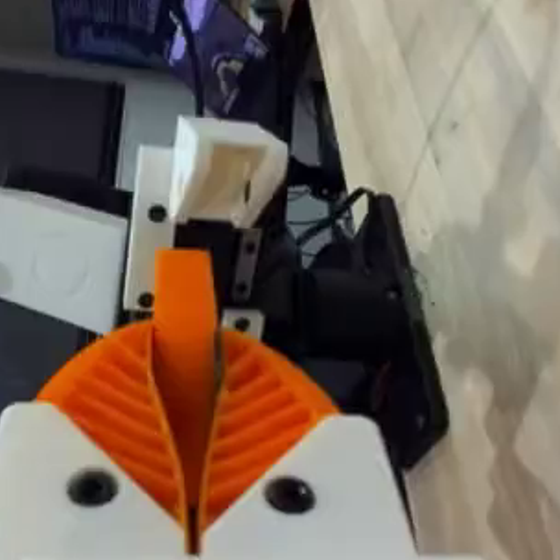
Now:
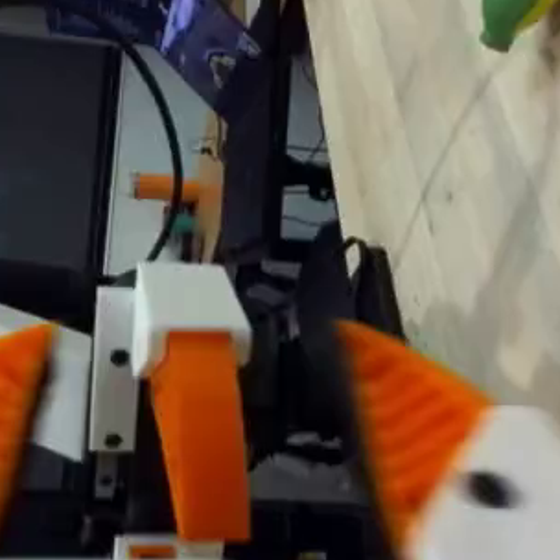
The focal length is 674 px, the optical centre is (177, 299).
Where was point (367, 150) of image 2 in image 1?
[373, 112]
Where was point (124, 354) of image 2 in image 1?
[161, 209]
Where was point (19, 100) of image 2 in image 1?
[25, 131]
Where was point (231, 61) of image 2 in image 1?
[237, 65]
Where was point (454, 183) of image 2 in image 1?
[459, 113]
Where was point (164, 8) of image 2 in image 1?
[175, 16]
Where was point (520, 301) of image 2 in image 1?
[524, 196]
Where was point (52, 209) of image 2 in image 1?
hidden
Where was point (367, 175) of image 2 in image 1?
[373, 135]
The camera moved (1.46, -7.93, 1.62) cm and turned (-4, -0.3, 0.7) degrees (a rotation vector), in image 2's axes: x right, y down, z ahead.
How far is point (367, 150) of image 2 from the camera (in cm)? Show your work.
Same point in image 1: (373, 112)
Lens distortion: small
With the camera's turn undone = (373, 112) rotated by (4, 0.3, -0.7) degrees = (379, 57)
Parallax in y = 57 - 150 = -93 px
Pixels from centre = 57 - 299 = -242 px
Depth = (focal length · move down - pixels from centre · move ahead) / parallax = (674 · (-7.93) - (-242) · 1.62) / (-93) = (-5344.82 - (-392.04)) / (-93) = -4952.78 / (-93) = 53.3 cm
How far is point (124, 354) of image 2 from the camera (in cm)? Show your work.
Same point in image 1: (161, 209)
Lens distortion: small
With the camera's turn undone = (161, 209) rotated by (4, 0.3, -0.7) degrees = (163, 161)
Parallax in y = 161 - 354 = -193 px
Pixels from centre = 161 - 299 = -138 px
Depth = (focal length · move down - pixels from centre · move ahead) / parallax = (674 · (-7.93) - (-138) · 1.62) / (-193) = (-5344.82 - (-223.56)) / (-193) = -5121.26 / (-193) = 26.5 cm
